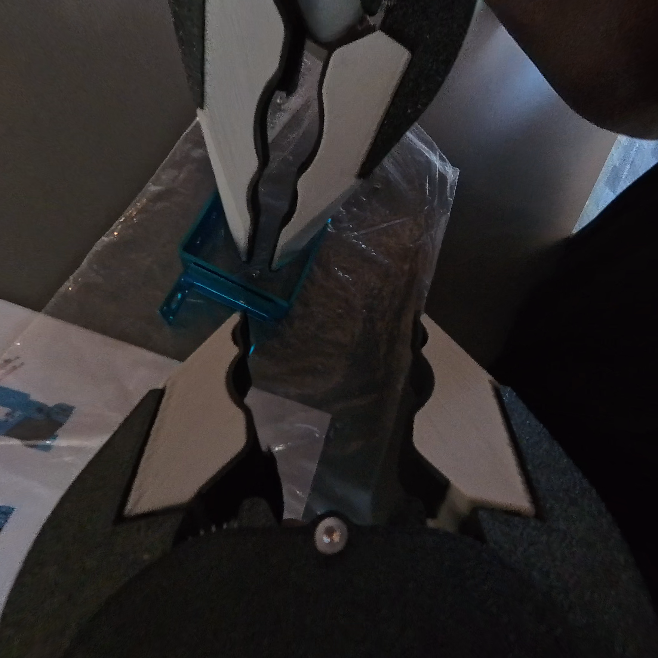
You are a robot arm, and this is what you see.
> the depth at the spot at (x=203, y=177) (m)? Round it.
I'd say 0.18 meters.
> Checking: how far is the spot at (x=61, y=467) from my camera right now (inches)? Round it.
Estimated at 5 inches.
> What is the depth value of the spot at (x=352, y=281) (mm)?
191 millimeters.
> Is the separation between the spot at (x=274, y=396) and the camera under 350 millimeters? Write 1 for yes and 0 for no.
1
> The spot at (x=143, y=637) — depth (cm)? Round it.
Somewhere near 4 centimeters.
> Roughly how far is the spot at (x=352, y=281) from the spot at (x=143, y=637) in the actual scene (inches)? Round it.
It's about 7 inches.
